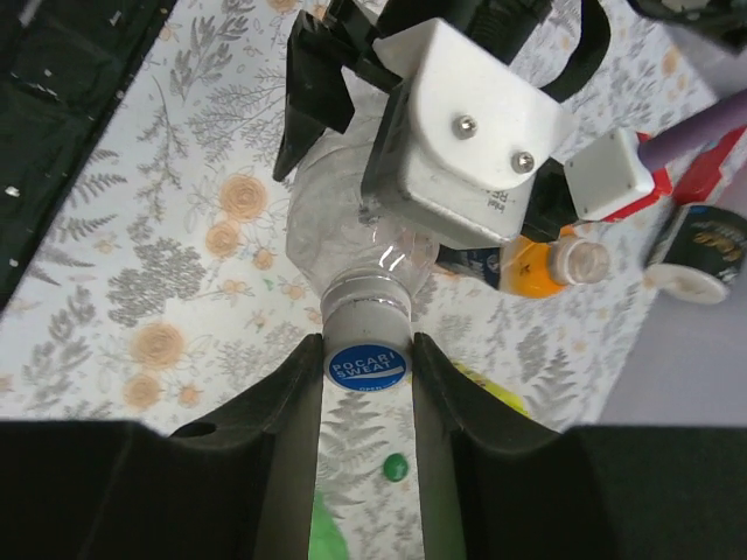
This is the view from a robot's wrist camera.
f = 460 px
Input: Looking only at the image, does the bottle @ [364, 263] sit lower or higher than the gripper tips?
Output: higher
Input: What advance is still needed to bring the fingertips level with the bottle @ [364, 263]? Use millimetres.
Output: 24
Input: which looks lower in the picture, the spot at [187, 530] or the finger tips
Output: the spot at [187, 530]
